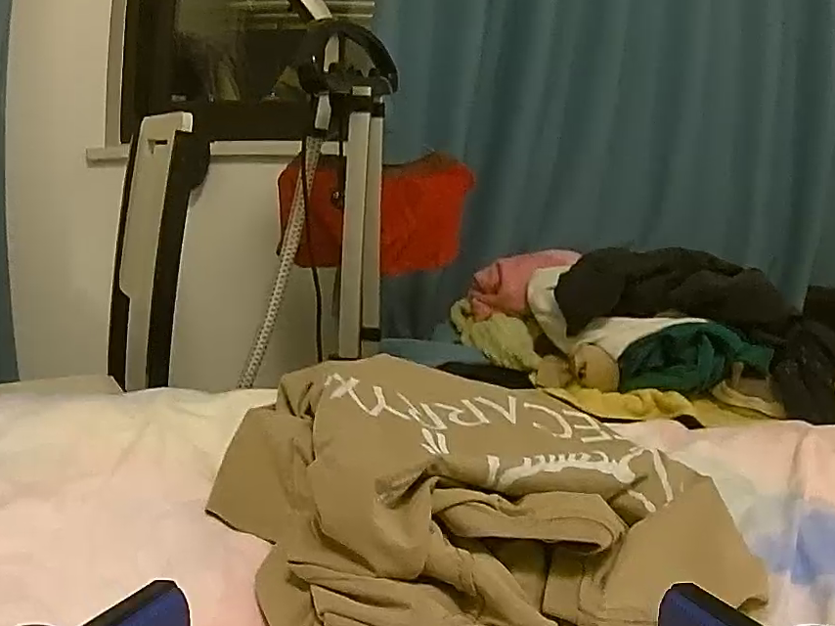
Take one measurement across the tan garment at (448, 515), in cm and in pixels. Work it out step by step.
Physical span ≈ 37.5 cm
Endpoints: (209, 508), (732, 524)
Span in pixels = √((732 − 209)² + (524 − 508)²) = 523 px
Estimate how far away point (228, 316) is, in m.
1.705
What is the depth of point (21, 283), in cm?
167.4
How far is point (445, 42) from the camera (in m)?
1.451
